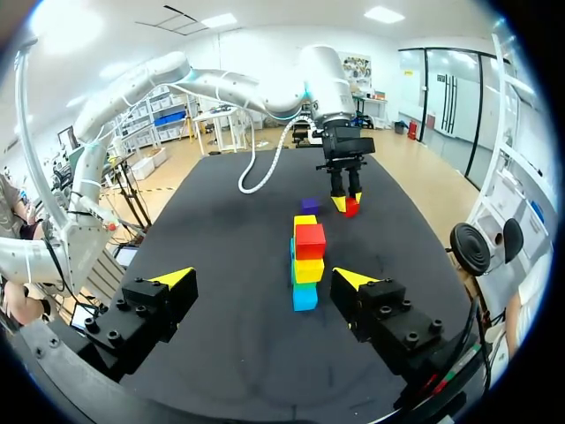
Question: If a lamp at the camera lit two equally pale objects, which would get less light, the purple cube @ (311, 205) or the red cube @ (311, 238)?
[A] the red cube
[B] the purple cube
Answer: B

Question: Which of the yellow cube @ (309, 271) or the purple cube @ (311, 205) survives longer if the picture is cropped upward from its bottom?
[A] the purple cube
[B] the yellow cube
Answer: A

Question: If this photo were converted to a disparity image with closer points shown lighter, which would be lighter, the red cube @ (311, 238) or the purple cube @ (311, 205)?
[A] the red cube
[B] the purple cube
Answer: A

